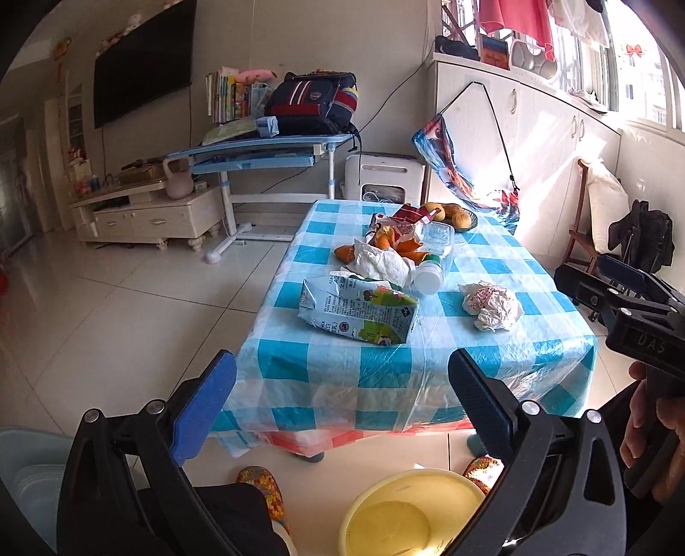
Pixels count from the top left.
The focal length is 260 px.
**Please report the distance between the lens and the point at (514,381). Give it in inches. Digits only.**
10.4

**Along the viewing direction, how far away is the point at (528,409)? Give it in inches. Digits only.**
2.3

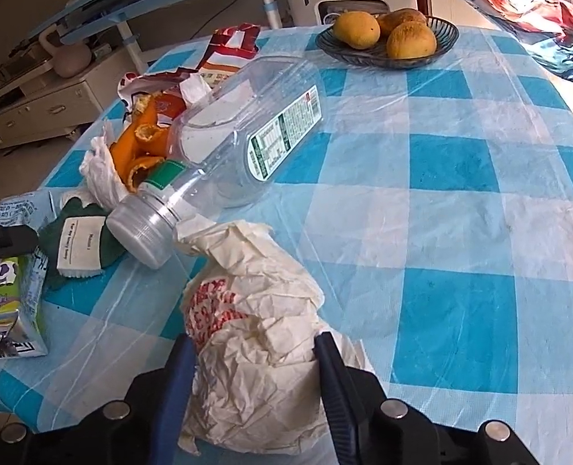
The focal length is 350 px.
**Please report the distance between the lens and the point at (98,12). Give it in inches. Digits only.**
31.8

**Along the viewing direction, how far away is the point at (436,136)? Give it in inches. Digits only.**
8.5

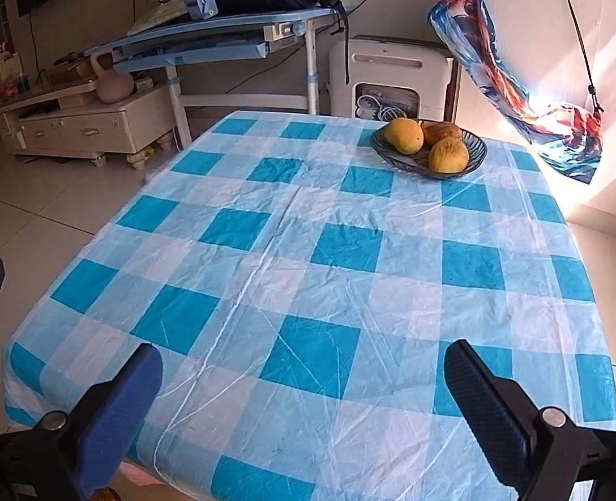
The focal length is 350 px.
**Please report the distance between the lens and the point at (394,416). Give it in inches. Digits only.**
7.2

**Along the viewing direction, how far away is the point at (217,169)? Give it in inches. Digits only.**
16.3

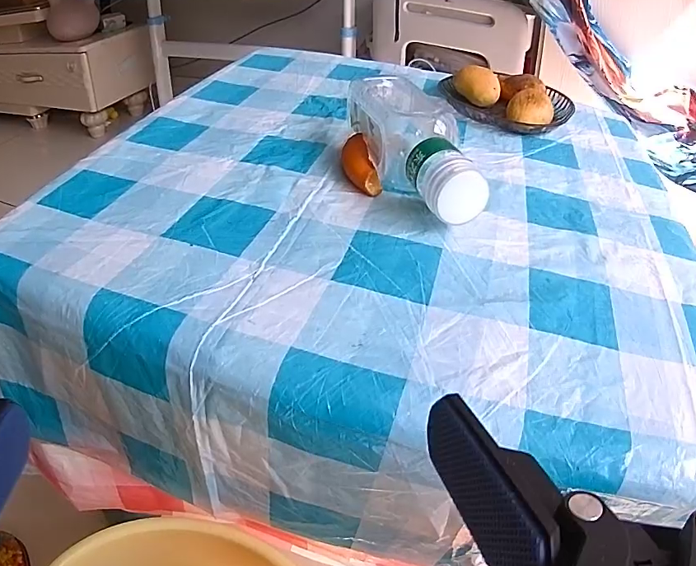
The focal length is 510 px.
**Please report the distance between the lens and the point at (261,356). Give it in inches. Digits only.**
8.8

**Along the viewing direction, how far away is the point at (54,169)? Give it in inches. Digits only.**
47.4

